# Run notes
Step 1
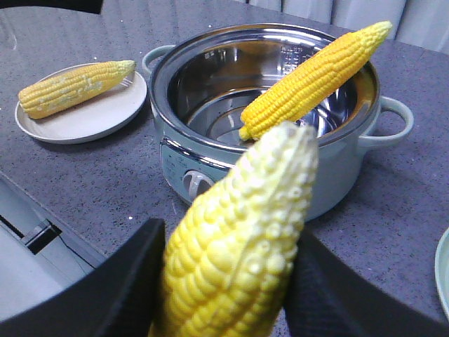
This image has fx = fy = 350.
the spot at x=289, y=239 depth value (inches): 3.6
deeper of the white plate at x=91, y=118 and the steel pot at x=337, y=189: white plate
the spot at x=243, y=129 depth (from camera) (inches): 16.2
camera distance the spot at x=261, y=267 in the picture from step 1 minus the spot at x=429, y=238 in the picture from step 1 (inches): -10.8
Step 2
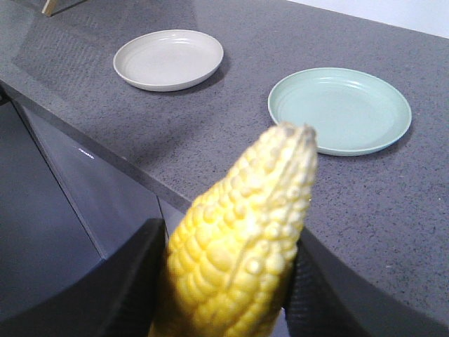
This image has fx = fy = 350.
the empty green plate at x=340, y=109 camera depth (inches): 20.2
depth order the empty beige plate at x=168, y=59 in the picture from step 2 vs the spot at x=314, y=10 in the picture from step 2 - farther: spot at x=314, y=10 in the picture from step 2
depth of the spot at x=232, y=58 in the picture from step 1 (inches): 17.5
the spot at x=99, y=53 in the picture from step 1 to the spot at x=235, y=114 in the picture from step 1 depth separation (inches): 7.5
